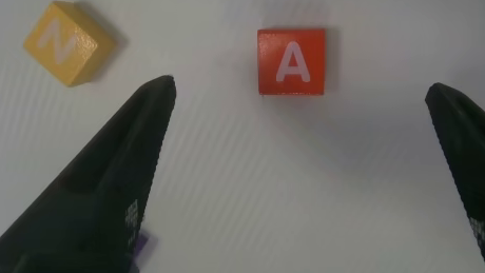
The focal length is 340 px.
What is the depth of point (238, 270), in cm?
19.7
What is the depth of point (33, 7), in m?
0.175
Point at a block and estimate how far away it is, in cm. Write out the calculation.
Position in the image: (69, 43)
Opposite edges: (47, 69), (90, 18)
Span in pixels = √((90 − 47)² + (69 − 18)²) = 67 px
True span ≈ 3.2 cm
Distance from the camera = focal length × true span ÷ span in pixels = 340 × 3.2 ÷ 67 = 16.2 cm
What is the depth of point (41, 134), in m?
0.191
